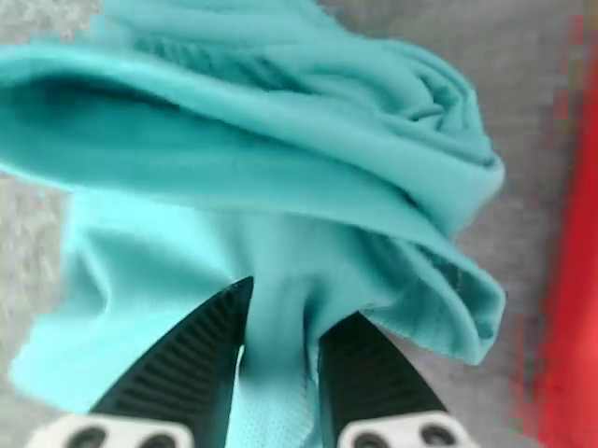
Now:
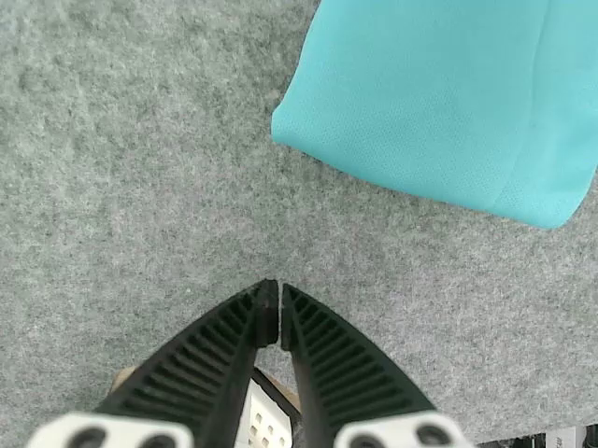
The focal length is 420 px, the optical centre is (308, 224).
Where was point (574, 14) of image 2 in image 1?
out of view
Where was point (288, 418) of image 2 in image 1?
out of view
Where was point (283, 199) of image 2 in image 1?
out of view
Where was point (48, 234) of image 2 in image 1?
out of view
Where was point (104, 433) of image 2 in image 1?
on the gripper
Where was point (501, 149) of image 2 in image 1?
out of view
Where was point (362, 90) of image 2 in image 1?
out of view
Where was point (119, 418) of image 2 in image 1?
on the gripper
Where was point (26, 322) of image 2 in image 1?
out of view
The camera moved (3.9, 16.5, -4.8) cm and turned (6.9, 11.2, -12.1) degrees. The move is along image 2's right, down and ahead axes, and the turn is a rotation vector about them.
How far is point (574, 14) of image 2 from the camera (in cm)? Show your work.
Match in image 1: out of view, so can't triangulate
Depth by eye ~ 17.8 cm
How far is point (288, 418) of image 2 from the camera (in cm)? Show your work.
Match in image 1: out of view, so can't triangulate
Depth by eye ~ 26.4 cm
